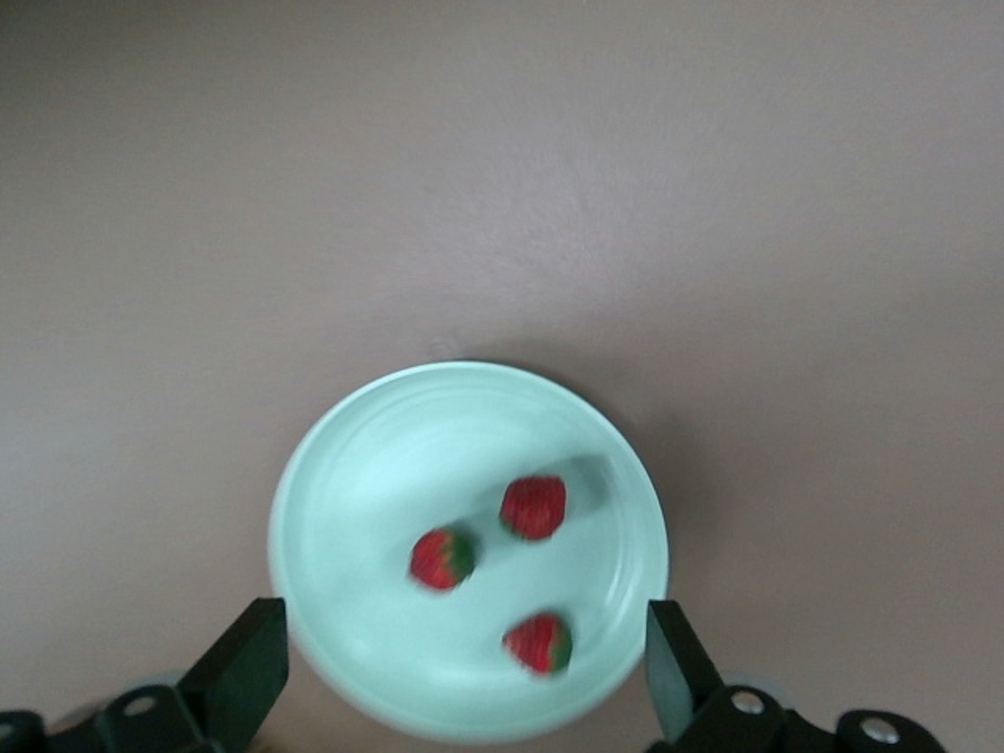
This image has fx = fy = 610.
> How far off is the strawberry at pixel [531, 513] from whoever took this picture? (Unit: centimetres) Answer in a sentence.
The strawberry at pixel [531, 513] sits 29 cm from the camera.
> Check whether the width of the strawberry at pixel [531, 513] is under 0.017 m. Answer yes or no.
no
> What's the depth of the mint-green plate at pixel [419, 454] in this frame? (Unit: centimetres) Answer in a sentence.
The depth of the mint-green plate at pixel [419, 454] is 32 cm.
